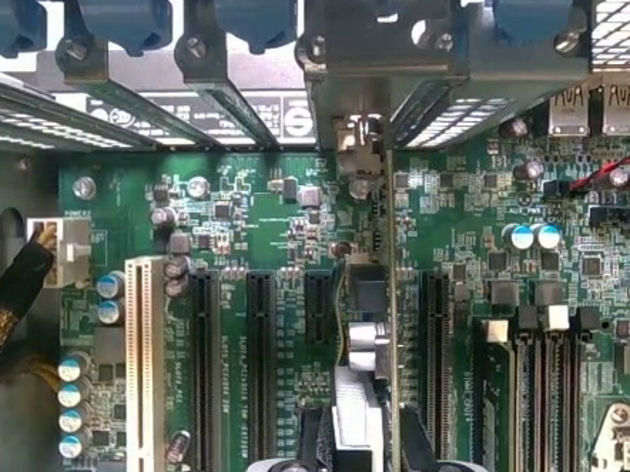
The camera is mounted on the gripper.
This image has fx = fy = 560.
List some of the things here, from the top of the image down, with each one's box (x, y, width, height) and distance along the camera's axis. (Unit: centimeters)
- white power connector: [27, 217, 64, 71]; 18.7 cm
- blue silver capacitor: [532, 224, 30, 27]; 19.4 cm
- black expansion slot: [304, 271, 32, 73]; 19.5 cm
- black expansion slot: [419, 271, 33, 188]; 19.8 cm
- blue silver capacitor: [95, 271, 30, 28]; 19.9 cm
- black expansion slot: [247, 272, 30, 190]; 19.5 cm
- blue silver capacitor: [97, 299, 27, 26]; 19.9 cm
- blue silver capacitor: [58, 428, 33, 31]; 19.8 cm

